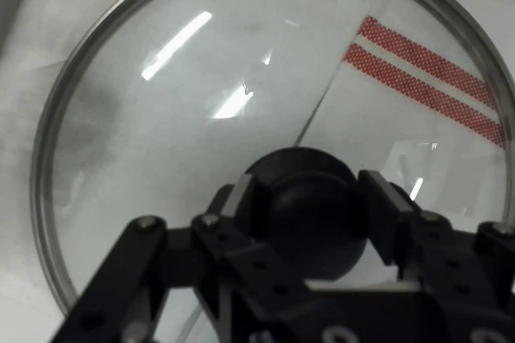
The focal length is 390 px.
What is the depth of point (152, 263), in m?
0.105
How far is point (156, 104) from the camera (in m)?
0.202
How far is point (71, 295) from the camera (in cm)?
20.7
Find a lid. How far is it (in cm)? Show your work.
Position in the image: (259, 55)
Edge pixels: (35, 150), (505, 67)
Size in pixels = √((505 - 35)² + (150 - 67)²) = 477 px
Real size ≈ 24.1 cm
Depth = focal length · real size / size in pixels = 390 · 24.1 / 477 = 19.7 cm
